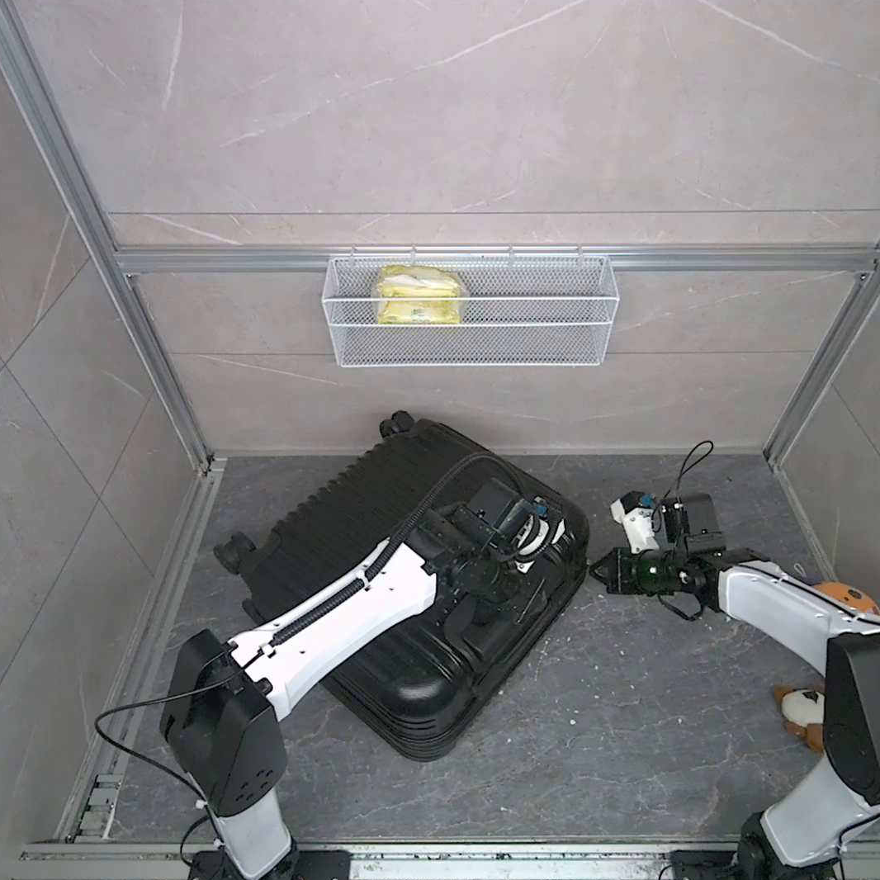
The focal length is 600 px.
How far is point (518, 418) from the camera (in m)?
1.221
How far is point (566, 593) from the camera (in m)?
0.838
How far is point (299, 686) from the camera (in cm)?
47.5
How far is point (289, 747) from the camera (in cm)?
86.4
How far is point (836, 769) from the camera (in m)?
0.509
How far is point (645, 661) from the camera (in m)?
0.947
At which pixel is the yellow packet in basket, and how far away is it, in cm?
(394, 281), 88.3 cm
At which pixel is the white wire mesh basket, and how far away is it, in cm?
(511, 311), 91.3 cm
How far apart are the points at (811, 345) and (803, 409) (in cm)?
13.7
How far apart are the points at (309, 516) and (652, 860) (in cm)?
64.5
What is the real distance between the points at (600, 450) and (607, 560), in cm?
42.2
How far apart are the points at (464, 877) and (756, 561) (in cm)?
53.5
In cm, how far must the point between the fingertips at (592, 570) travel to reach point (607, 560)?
4.6
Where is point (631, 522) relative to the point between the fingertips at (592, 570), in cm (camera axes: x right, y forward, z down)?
4.1, -6.7, -7.8
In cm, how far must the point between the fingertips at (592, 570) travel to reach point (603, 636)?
11.6
